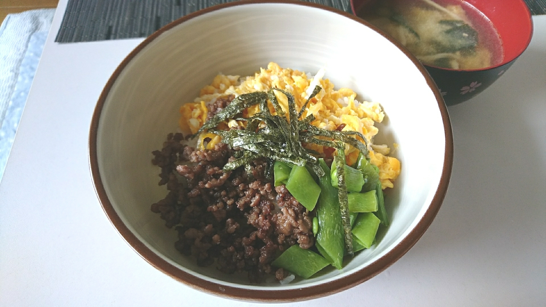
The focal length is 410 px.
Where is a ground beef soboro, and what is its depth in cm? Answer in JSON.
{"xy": [228, 211], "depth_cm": 19.3}
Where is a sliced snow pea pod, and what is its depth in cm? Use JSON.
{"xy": [329, 221], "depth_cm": 18.2}
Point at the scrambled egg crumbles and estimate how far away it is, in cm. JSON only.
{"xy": [319, 106], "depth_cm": 21.6}
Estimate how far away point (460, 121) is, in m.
0.234
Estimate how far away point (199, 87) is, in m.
0.244
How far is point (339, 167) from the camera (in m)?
0.183
